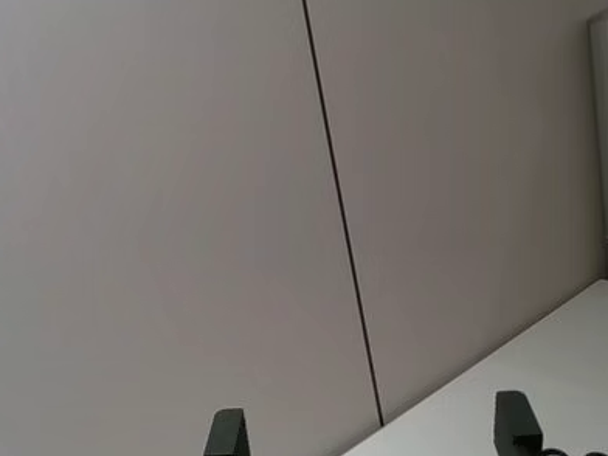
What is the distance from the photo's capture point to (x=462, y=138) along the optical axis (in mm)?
650

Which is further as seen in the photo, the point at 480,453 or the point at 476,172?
the point at 476,172

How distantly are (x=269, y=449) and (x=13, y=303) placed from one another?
25.0cm

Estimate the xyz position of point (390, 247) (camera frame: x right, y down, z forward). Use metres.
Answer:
(0.086, 0.019, 0.603)

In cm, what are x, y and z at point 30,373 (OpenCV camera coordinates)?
(-18.2, 9.7, 42.0)

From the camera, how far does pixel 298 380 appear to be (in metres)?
0.551

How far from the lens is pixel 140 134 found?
44.9cm

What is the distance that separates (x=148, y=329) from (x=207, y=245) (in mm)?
77

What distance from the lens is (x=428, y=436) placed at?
1.902 feet

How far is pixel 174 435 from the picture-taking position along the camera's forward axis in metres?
0.485

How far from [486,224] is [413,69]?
0.202 m

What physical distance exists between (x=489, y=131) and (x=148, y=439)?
469 mm

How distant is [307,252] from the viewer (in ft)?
1.787

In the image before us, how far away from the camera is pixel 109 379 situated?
451mm

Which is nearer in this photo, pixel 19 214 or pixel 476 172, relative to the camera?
pixel 19 214

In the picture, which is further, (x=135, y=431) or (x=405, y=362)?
(x=405, y=362)

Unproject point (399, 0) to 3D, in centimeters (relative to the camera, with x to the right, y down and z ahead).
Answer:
(9.2, -22.0, 58.0)

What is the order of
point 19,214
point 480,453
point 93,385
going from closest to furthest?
point 19,214 → point 93,385 → point 480,453

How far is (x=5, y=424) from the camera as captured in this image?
0.413 m

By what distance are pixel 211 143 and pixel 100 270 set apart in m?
0.127

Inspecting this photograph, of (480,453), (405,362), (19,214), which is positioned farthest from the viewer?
(405,362)

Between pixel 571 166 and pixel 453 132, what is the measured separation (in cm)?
23.4

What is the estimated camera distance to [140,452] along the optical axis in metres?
0.469
